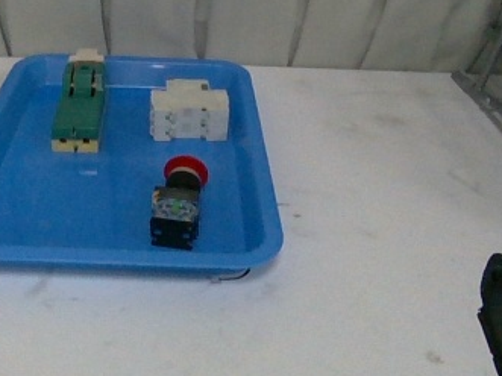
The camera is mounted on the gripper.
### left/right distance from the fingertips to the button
The off-center distance of the button from the gripper centerline is 0.3cm left.

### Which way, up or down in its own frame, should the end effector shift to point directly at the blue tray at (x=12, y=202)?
In the end effector's frame, pointing straight at the blue tray at (x=12, y=202) requires the gripper to move down.

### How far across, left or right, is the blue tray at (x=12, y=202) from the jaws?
Measured sideways from the fingers, the position of the blue tray is 14.3cm left.

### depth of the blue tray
The blue tray sits 51.7cm from the camera.

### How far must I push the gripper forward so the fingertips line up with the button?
Looking down the gripper's axis, the fingertips are behind the button by 30.4cm.

